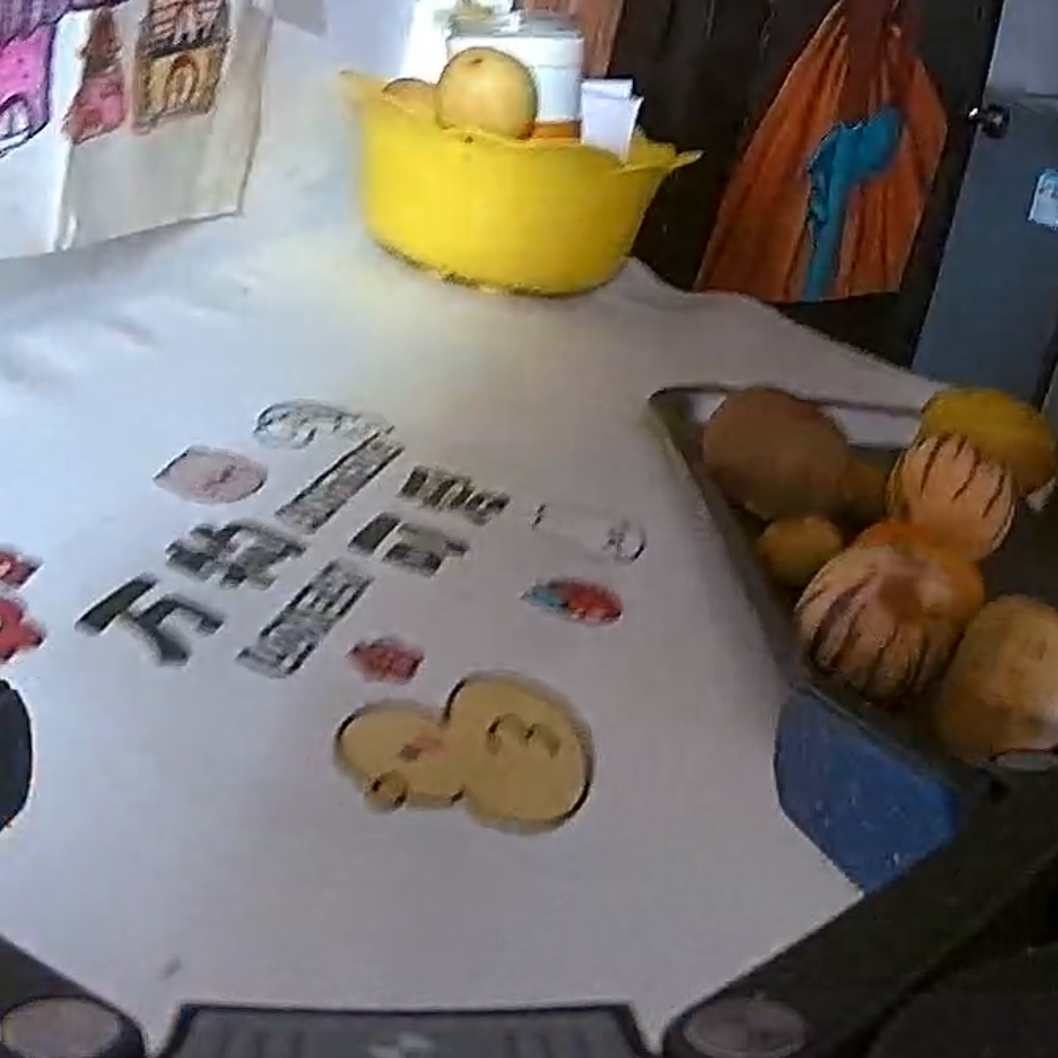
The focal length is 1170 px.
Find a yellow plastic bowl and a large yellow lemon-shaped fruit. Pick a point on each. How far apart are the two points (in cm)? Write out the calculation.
Yellow plastic bowl: at (474, 208), depth ≈ 63.7 cm
Large yellow lemon-shaped fruit: at (484, 95), depth ≈ 59.4 cm
Offset across the image ≈ 5.3 cm
Depth offset = 63.7 - 59.4 = 4.3 cm
Distance = sqrt(offset across the image^2 + depth offset^2) = sqrt(5.3^2 + 4.3^2) = 6.8 cm
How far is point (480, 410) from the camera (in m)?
0.503
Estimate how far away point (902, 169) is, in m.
1.387
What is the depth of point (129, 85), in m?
0.495
